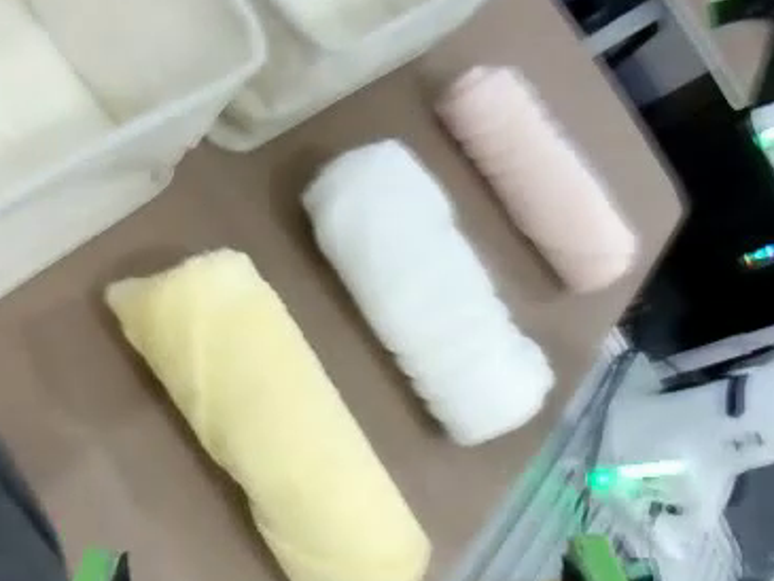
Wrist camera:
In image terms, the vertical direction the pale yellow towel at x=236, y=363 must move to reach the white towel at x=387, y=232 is up.
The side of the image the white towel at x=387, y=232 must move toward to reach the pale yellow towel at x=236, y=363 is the left.
